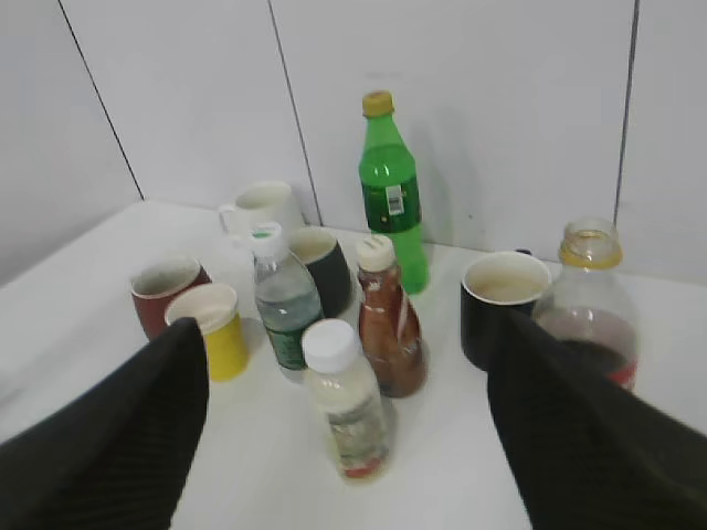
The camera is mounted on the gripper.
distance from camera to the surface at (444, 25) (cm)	55.0
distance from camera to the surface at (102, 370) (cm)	61.6
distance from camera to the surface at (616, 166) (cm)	53.7
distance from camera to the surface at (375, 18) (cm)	58.6
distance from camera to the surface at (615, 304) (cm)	31.9
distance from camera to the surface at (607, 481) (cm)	7.0
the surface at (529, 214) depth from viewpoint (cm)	61.9
